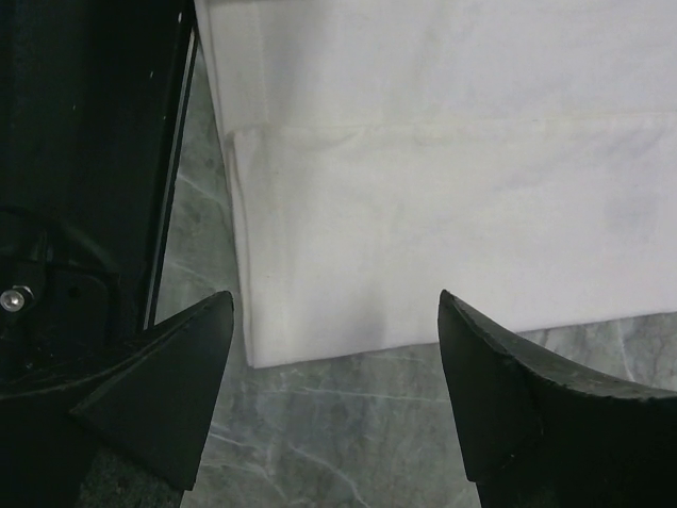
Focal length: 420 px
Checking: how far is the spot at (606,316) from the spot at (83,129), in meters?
approx. 0.276 meters
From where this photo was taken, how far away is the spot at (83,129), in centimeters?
approx. 18.5 centimeters
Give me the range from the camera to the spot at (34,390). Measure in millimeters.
approx. 66 millimeters
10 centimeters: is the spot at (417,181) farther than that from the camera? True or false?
true
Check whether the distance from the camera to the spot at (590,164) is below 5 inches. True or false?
false
